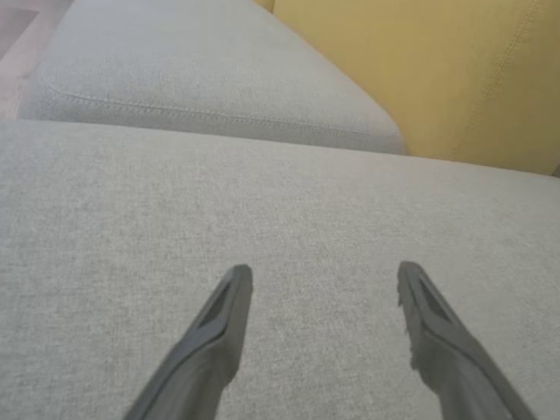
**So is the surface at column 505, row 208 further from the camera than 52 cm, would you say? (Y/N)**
N

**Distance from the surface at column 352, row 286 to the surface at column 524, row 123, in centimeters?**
Approx. 56.2 cm

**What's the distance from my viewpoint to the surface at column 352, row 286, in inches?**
Approx. 8.0 in

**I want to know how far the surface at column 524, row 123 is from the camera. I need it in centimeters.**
Approx. 58.6 cm

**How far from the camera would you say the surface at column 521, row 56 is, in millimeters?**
Approx. 522 mm

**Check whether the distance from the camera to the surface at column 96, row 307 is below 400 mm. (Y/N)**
Y

